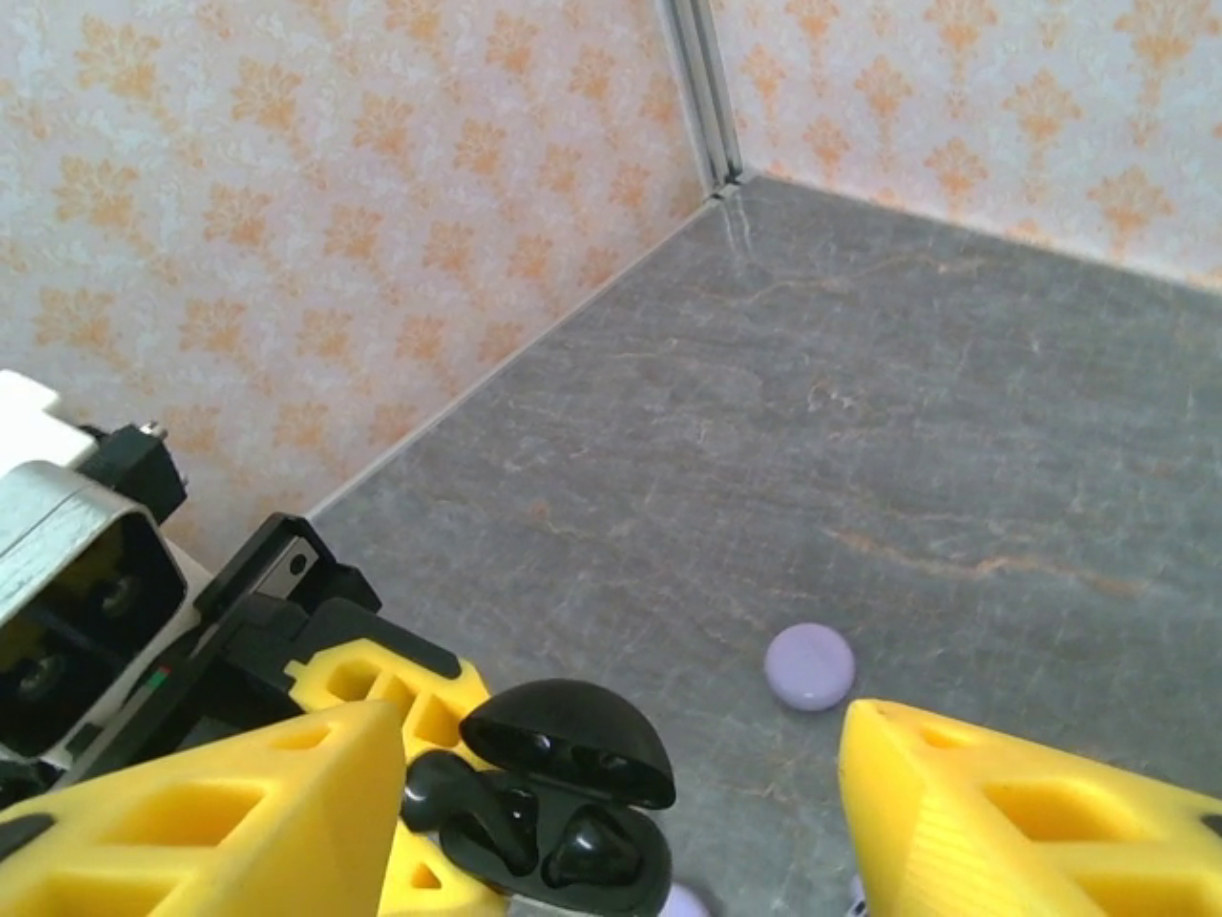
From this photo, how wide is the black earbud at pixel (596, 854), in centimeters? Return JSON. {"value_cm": 1.5}
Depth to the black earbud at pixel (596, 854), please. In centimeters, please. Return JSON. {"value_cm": 14.3}
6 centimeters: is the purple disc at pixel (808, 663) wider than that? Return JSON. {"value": false}
